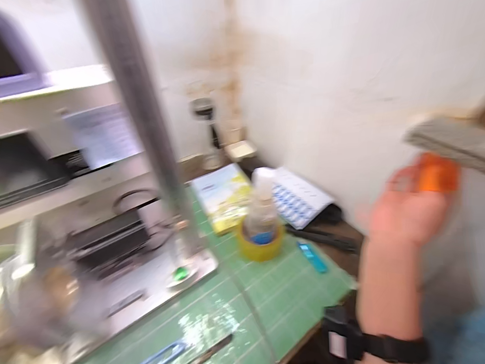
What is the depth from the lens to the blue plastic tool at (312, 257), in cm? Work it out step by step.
Edge pixels: (299, 240), (325, 272)
True span across the view ≈ 8.9 cm
Span in pixels = √((325 − 299)² + (272 − 240)²) = 41 px
Focal length ≈ 210 px
Depth = focal length × true span / span in pixels = 210 × 8.9 / 41 = 45.6 cm
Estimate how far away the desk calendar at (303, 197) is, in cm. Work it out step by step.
Edge pixels: (276, 168), (332, 204)
True span across the view ≈ 16.9 cm
Span in pixels = √((332 − 276)² + (204 − 168)²) = 67 px
Depth = focal length × true span / span in pixels = 210 × 16.9 / 67 = 53.0 cm
